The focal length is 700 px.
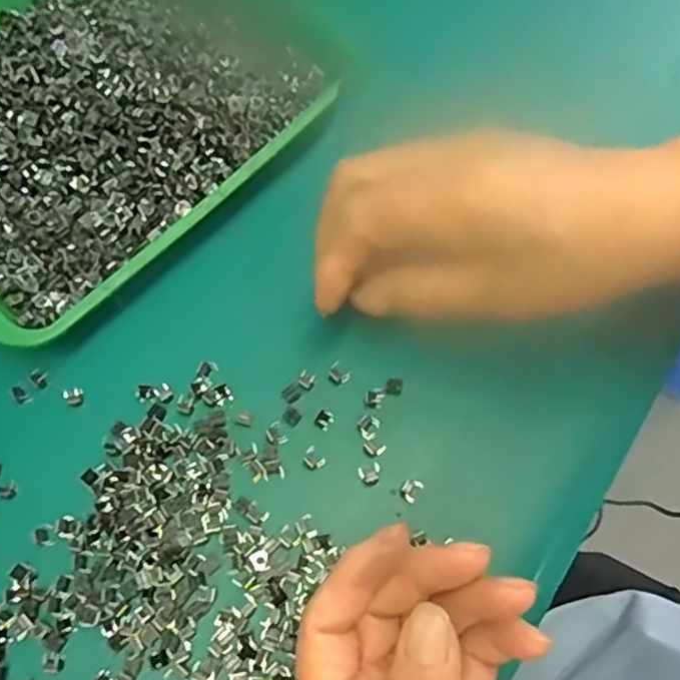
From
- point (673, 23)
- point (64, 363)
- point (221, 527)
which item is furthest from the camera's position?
point (673, 23)

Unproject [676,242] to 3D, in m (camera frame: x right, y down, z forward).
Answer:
(0.111, -0.031, 0.242)

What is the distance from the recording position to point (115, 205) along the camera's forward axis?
0.316 m

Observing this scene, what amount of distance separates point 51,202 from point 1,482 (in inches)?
4.92

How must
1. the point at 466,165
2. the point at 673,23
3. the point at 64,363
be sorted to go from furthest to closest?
the point at 673,23, the point at 64,363, the point at 466,165

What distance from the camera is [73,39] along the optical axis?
344mm

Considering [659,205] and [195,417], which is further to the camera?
[195,417]

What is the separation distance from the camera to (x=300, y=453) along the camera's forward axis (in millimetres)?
285

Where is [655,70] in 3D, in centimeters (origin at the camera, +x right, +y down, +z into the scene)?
(16.0, -13.5, 38.4)

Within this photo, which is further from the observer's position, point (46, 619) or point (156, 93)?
point (156, 93)

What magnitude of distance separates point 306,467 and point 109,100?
186mm

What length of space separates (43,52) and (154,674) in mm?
284

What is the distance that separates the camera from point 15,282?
1.005 feet

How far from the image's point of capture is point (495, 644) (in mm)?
234

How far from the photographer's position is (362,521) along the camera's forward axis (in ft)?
0.896

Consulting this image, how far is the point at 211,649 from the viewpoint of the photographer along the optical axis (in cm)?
24.9

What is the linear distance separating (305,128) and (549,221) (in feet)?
0.448

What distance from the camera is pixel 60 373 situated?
11.76 inches

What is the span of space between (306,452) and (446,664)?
0.352ft

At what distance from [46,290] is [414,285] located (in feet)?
0.527

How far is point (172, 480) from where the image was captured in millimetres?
277

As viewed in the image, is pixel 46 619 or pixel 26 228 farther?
pixel 26 228

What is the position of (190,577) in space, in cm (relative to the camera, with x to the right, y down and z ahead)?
(-5.8, 9.3, 26.1)
